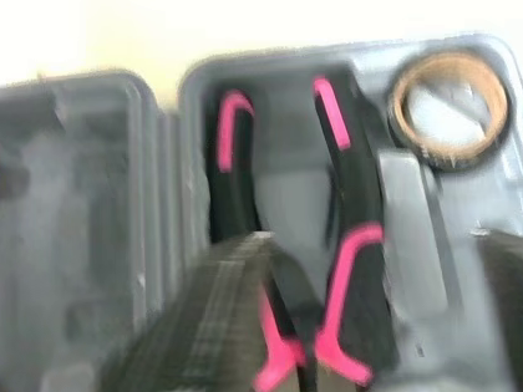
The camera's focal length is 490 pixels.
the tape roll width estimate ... 3.8 centimetres
